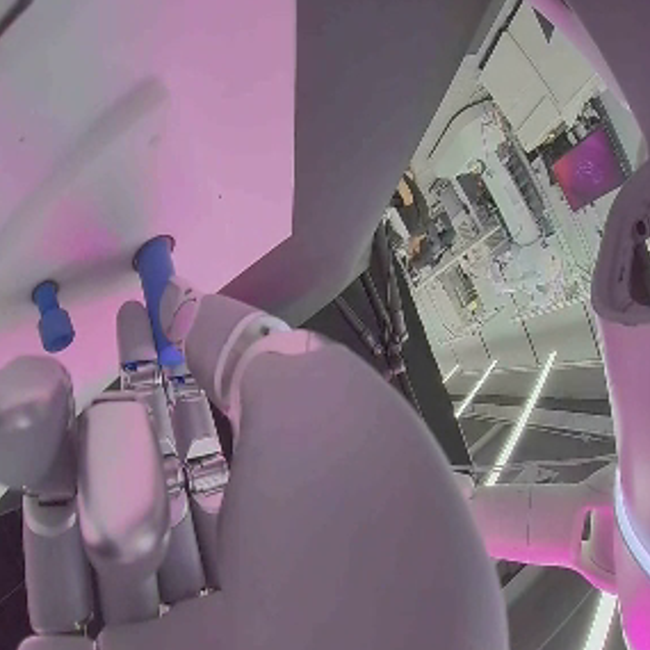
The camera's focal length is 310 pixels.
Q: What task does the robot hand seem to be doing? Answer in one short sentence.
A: It seems to be gripping a blue peg to put it in or take it out of a pale panel.
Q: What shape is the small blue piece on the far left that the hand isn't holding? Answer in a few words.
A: A short cylinder with a wider end
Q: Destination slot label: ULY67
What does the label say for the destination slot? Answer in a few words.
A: ULY67
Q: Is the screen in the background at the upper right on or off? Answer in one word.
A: On
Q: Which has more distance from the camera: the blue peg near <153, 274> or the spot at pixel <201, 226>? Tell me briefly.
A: Farther: the spot at pixel <201, 226>
